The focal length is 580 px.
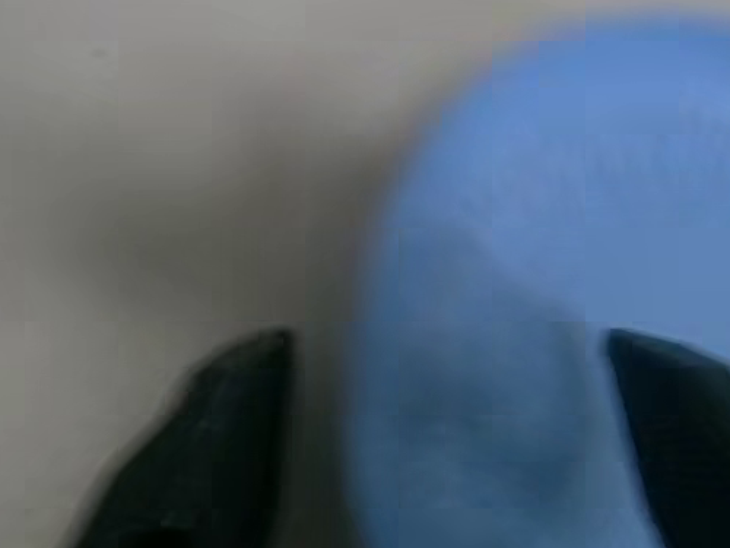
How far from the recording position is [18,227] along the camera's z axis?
3.90 inches

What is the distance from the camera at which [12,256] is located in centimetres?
9.7

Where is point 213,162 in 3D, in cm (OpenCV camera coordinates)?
(-2.9, -2.1, 11.3)

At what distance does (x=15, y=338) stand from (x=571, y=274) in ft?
0.334

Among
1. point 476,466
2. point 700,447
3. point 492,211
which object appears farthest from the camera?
point 492,211

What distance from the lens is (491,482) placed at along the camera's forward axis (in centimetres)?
9.5

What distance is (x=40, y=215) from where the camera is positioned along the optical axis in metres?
0.101

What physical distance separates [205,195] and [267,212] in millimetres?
12

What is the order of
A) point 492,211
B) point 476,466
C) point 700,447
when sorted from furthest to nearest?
point 492,211 > point 476,466 > point 700,447

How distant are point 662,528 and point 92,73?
0.128m

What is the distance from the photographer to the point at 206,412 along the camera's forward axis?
0.072 meters

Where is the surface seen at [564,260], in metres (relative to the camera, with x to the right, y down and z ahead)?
(0.042, -0.003, 0.120)

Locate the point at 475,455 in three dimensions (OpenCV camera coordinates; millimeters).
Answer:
(19, 31, 96)

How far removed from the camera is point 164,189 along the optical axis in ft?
0.354

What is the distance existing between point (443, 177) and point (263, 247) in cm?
3.9

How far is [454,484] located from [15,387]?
70 mm

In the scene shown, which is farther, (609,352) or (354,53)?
(354,53)

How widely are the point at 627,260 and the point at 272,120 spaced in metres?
0.081

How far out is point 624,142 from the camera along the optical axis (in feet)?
0.413

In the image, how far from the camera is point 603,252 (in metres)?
0.122

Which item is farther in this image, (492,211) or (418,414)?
(492,211)

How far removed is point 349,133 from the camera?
0.395ft

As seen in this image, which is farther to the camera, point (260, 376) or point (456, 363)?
point (456, 363)
